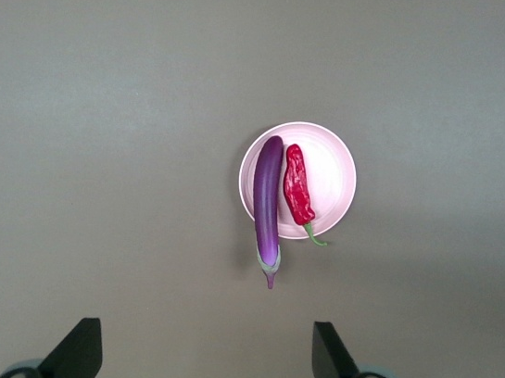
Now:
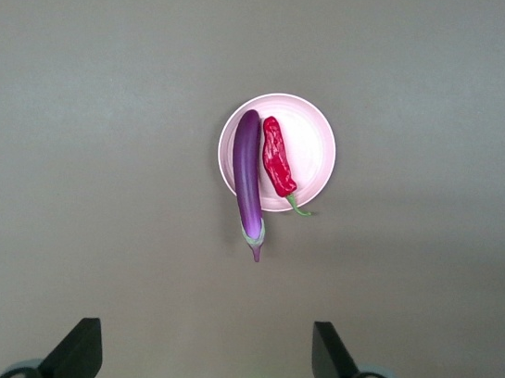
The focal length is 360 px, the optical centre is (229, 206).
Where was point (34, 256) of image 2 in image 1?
[41, 264]
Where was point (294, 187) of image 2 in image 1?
[312, 216]
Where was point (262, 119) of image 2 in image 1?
[286, 146]
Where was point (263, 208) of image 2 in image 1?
[280, 235]
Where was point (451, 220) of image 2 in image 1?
[463, 260]
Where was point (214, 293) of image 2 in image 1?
[222, 315]
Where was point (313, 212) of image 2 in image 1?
[329, 242]
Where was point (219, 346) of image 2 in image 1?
[222, 369]
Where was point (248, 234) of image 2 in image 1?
[264, 261]
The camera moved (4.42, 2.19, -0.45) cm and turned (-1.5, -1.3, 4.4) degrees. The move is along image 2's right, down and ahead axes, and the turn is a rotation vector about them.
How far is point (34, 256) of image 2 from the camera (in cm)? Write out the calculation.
Match in image 1: (41, 264)
Lens distortion: small
With the camera's turn undone = (41, 264) rotated by (1.5, 1.3, -4.4) degrees = (57, 267)
Disparity in x = 57 - 34 = 23 px
Pixels from centre = 57 - 229 = -172 px
Depth = (focal length * move right - pixels from centre * move ahead) / disparity = (360 * 4.42 - (-172) * (-0.45)) / 23 = (1591.2 - 77.4) / 23 = 1513.8 / 23 = 65.8 cm
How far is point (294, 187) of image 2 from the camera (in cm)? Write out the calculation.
Match in image 1: (312, 216)
Lens distortion: small
With the camera's turn undone = (312, 216) rotated by (1.5, 1.3, -4.4) degrees = (321, 200)
Disparity in x = 321 - 294 = 27 px
Pixels from centre = 321 - 229 = 92 px
Depth = (focal length * move right - pixels from centre * move ahead) / disparity = (360 * 4.42 - 92 * (-0.45)) / 27 = (1591.2 - (-41.4)) / 27 = 1632.6 / 27 = 60.5 cm
